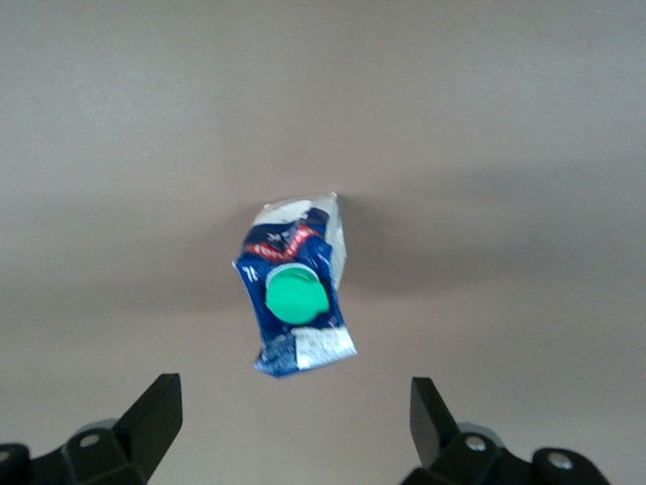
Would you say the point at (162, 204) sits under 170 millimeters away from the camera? no
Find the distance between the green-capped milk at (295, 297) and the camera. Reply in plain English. Somewhere near 219 millimeters.
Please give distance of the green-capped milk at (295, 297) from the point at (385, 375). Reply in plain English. 281 millimeters or so.
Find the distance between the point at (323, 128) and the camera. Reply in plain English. The depth is 378 millimeters.
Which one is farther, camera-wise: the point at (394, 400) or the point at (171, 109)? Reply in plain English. That would be the point at (394, 400).
